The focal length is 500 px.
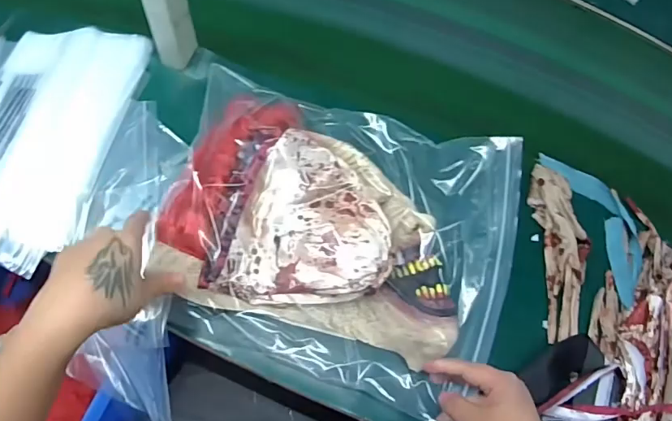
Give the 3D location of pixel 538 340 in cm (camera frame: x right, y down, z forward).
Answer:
(22.2, 13.6, 49.4)

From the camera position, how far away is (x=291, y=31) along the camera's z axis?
68.5 cm

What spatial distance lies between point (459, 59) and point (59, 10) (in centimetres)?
62.8

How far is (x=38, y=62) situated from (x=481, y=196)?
2.027 ft

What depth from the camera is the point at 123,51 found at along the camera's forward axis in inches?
24.57

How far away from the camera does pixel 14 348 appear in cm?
29.6

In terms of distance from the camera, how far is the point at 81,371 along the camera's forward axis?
1.621 feet

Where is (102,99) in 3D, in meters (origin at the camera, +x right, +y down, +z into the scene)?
(-0.298, -0.144, 0.585)

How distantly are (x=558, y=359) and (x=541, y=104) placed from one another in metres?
0.330

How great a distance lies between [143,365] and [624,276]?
56.8 cm

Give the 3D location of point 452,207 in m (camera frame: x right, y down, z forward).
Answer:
(0.127, -0.003, 0.534)

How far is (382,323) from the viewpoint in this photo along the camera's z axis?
19.24 inches

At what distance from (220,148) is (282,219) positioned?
0.093m

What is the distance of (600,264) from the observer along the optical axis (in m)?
0.553

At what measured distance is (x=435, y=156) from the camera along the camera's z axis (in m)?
0.559

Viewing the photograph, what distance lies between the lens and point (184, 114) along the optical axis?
0.598 metres

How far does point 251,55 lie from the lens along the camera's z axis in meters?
0.678
